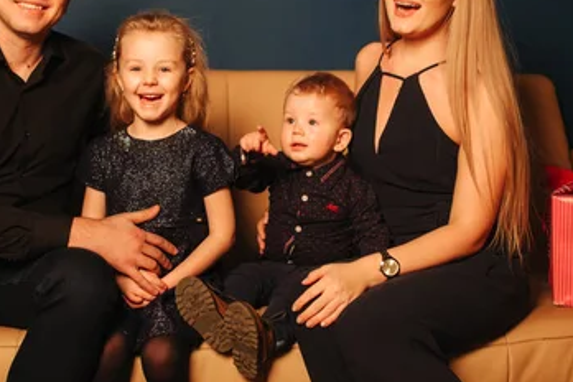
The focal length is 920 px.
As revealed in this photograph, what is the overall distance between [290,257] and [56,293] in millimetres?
615

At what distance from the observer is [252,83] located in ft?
9.22

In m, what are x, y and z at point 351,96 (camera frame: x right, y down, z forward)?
(0.16, -0.24, 2.34)

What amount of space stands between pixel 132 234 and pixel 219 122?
772 millimetres

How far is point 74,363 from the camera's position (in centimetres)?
190

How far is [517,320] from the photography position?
2.17 m

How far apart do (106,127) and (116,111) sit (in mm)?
133

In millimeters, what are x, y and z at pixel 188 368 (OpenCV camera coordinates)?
(-215, 387, 2016)

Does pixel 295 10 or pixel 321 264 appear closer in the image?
pixel 321 264

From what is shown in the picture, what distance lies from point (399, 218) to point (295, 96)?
1.28 ft

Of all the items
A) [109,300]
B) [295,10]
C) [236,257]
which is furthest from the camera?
[295,10]

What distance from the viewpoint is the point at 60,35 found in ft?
8.05

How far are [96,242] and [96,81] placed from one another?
52 cm

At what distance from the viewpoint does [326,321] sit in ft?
6.58

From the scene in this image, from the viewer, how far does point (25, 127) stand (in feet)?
7.45

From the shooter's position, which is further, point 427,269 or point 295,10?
point 295,10

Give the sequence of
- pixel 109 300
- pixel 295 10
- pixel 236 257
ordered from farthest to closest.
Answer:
pixel 295 10
pixel 236 257
pixel 109 300

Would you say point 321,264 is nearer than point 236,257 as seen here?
Yes

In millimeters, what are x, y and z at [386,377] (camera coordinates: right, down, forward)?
(201, 380, 1918)

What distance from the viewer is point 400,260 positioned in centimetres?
211

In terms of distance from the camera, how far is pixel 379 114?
234cm

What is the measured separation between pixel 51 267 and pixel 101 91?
0.59 meters

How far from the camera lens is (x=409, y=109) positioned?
2268 mm
